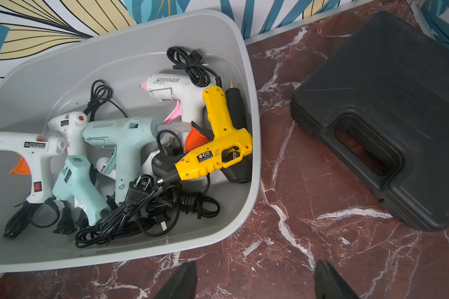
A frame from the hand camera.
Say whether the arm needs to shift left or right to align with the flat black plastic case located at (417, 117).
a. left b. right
b
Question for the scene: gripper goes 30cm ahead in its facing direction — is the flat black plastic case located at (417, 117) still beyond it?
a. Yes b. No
b
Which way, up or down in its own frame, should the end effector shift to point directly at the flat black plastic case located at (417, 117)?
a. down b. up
b
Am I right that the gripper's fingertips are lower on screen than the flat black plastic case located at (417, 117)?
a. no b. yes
b
